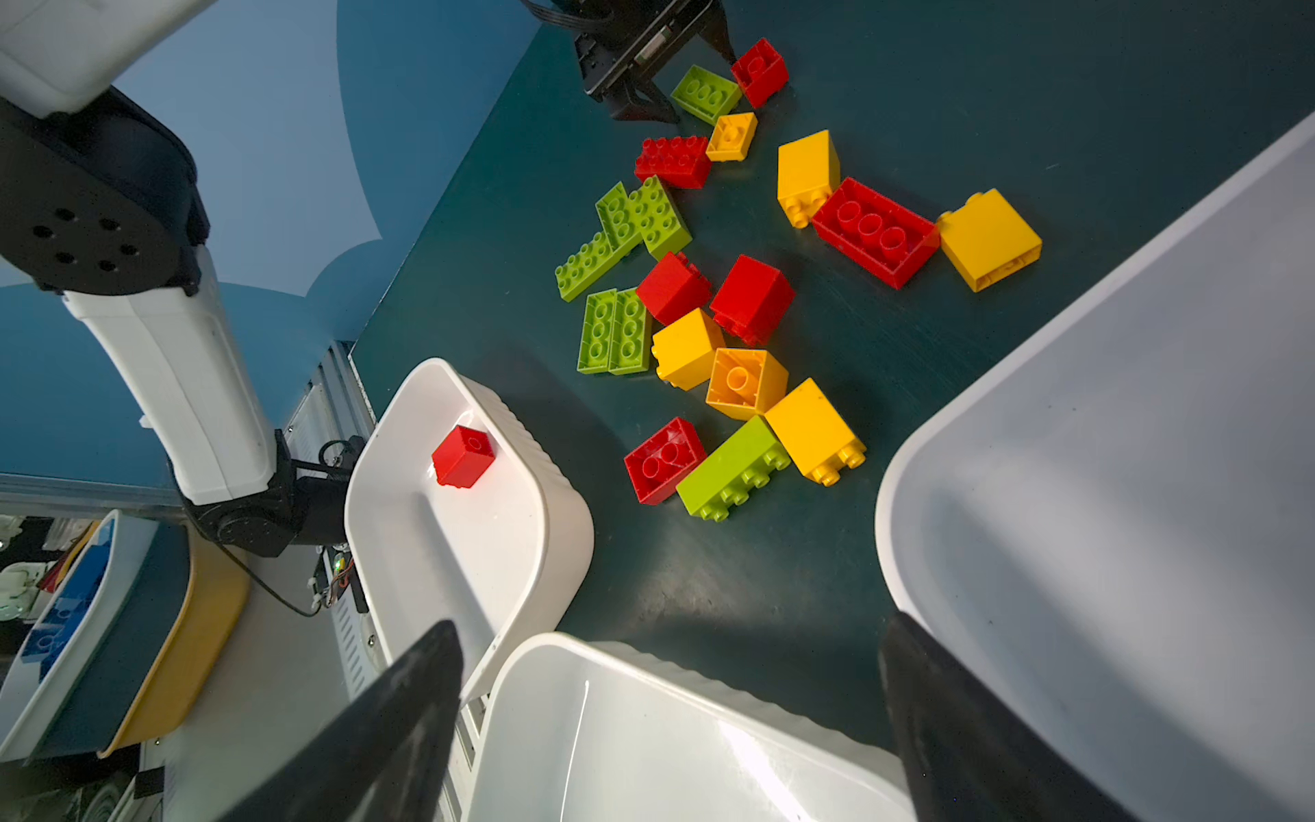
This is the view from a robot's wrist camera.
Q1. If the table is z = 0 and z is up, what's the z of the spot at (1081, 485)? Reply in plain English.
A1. Its height is 0.0 cm.

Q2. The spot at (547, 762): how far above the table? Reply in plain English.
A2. Its height is 2.1 cm.

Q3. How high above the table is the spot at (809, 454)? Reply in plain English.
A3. Its height is 3.0 cm.

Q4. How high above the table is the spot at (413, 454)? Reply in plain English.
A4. It's 2.8 cm up.

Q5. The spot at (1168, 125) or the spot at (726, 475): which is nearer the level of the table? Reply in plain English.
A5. The spot at (1168, 125) is lower.

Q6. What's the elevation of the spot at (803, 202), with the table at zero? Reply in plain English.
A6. Its height is 2.1 cm.

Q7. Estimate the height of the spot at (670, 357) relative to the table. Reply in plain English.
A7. It's 3.0 cm up.

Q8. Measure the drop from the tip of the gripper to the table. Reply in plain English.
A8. I'd estimate 17.8 cm.

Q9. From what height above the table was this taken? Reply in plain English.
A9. It's 26.6 cm up.

